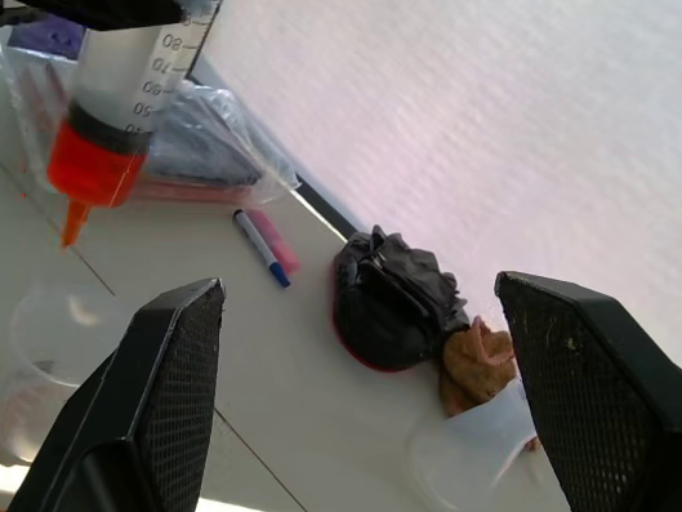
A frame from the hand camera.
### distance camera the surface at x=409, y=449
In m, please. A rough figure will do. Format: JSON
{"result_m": 0.49}

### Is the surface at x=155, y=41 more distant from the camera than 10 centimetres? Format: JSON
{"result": true}

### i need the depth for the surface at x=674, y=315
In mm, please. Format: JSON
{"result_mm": 725}

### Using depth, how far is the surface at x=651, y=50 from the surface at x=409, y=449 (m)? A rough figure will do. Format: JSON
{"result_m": 0.60}

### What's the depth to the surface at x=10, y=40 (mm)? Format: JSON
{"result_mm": 621}

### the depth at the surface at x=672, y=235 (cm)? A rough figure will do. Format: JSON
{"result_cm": 71}

